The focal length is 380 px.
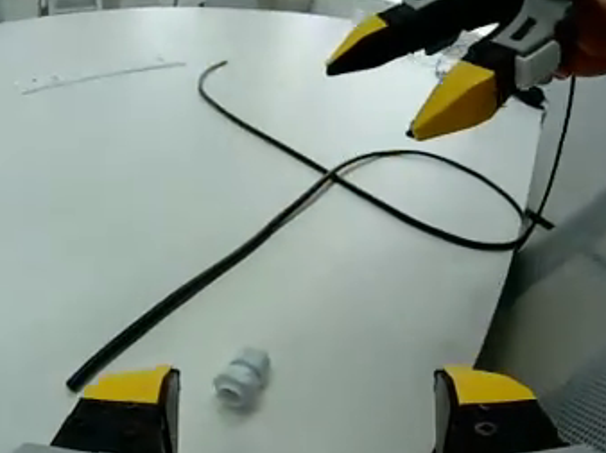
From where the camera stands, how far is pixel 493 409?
0.260 feet

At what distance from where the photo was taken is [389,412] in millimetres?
197

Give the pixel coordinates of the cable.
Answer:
(266,235)

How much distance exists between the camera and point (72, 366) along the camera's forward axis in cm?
16.6

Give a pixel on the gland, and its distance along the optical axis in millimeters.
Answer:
(242,380), 178 millimeters

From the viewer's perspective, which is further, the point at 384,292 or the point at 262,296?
the point at 384,292

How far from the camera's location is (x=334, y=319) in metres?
0.24

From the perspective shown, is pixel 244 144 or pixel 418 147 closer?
pixel 244 144

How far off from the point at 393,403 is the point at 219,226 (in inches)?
7.09

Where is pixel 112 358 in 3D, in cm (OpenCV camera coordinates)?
(-10.3, 7.3, 17.9)

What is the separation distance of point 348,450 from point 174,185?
250 millimetres

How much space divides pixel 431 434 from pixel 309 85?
1.979 feet

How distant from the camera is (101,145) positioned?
0.34 m

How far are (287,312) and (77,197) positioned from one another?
191 mm

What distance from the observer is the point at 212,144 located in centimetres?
39.2

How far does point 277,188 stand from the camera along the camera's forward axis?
35.3cm

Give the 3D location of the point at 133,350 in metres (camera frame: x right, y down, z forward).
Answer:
(-0.094, 0.070, 0.188)

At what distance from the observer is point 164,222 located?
0.904 ft

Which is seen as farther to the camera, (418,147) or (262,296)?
(418,147)
